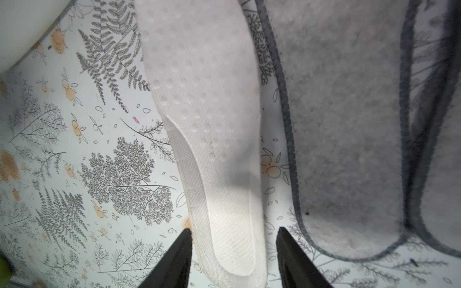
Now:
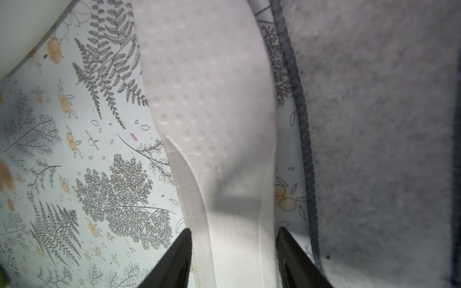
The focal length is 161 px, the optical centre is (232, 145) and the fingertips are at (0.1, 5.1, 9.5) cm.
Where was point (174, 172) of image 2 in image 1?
[175, 148]
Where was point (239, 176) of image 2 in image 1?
[231, 148]
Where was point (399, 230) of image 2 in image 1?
[362, 184]
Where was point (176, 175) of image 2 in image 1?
[176, 151]
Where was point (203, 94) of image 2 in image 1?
[198, 77]
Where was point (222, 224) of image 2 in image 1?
[217, 193]
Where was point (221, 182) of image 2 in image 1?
[216, 155]
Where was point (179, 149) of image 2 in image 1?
[178, 127]
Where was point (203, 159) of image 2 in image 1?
[200, 135]
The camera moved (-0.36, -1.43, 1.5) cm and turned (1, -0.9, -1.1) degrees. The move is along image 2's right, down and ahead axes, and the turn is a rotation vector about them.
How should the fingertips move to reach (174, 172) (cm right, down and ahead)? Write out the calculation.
Same point in image 1: (175, 148)
Lens distortion: small
With the camera's turn undone = (175, 148) rotated by (-1, 0.9, 1.1) degrees = (178, 150)
Parallax in y = 150 - 172 = -22 px
Pixels from centre = 150 - 145 = 5 px
Depth = (focal length * move down - pixels from centre * move ahead) / parallax = (161 * (-1.43) - 5 * 1.5) / (-22) = (-230.23 - 7.5) / (-22) = -237.73 / (-22) = 10.8 cm
Right of the camera = (x - centre x) * depth / focal length = (174 - 232) * 10.8 / 161 = -3.9 cm
Down from the camera = (y - centre y) * depth / focal length = (172 - 145) * 10.8 / 161 = 1.8 cm
From the fingertips = (right, down, depth) - fingertips = (-3.9, 1.8, 10.8) - (0.1, 5.1, 9.5) = (-4.0, -3.3, 1.3) cm
Between the fingers? no
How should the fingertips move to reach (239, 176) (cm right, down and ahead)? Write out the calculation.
Same point in image 1: (231, 148)
Lens distortion: small
With the camera's turn undone = (231, 148) rotated by (-1, 0.9, 1.1) degrees = (233, 151)
Parallax in y = 151 - 176 = -25 px
Pixels from centre = 151 - 145 = 6 px
Depth = (focal length * move down - pixels from centre * move ahead) / parallax = (161 * (-1.43) - 6 * 1.5) / (-25) = (-230.23 - 9) / (-25) = -239.23 / (-25) = 9.6 cm
Right of the camera = (x - centre x) * depth / focal length = (239 - 232) * 9.6 / 161 = 0.4 cm
Down from the camera = (y - centre y) * depth / focal length = (176 - 145) * 9.6 / 161 = 1.8 cm
From the fingertips = (right, down, depth) - fingertips = (0.4, 1.8, 9.6) - (0.1, 5.1, 9.5) = (0.3, -3.3, 0.1) cm
Between the fingers? no
